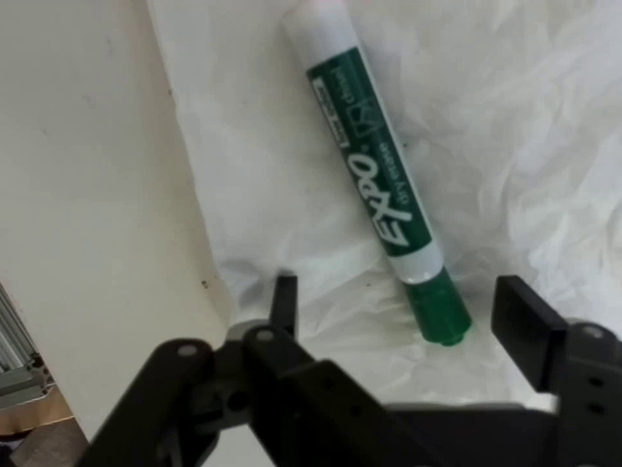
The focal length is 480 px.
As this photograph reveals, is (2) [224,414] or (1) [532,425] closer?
(1) [532,425]

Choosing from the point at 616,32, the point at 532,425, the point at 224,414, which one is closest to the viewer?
the point at 532,425

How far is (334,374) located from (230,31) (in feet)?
0.364

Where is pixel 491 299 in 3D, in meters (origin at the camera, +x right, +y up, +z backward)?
(0.066, -0.024, -0.175)

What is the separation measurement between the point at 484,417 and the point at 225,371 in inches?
2.31

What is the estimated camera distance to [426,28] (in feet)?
0.480

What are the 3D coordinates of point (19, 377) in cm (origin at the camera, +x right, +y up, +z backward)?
(-28.0, -13.8, -45.6)

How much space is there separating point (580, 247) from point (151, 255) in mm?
157

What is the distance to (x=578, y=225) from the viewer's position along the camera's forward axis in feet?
0.539

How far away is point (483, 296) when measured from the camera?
0.573ft

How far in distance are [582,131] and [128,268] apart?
168 millimetres

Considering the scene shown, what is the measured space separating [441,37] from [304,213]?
0.234 ft

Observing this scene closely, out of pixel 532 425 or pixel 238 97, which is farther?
pixel 238 97

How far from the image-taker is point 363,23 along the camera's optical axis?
0.482ft

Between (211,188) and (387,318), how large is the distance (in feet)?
0.265

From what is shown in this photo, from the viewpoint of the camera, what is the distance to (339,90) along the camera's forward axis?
0.143 m

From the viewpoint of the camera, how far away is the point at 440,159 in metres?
0.159

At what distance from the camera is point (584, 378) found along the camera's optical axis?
0.095 m

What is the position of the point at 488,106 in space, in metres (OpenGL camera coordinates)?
(0.057, 0.041, -0.153)

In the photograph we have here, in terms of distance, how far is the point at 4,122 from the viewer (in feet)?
0.549

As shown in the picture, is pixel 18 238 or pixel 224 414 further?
pixel 18 238

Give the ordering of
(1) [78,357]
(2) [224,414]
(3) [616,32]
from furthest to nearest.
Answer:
1. (1) [78,357]
2. (3) [616,32]
3. (2) [224,414]

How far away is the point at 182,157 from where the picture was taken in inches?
6.57
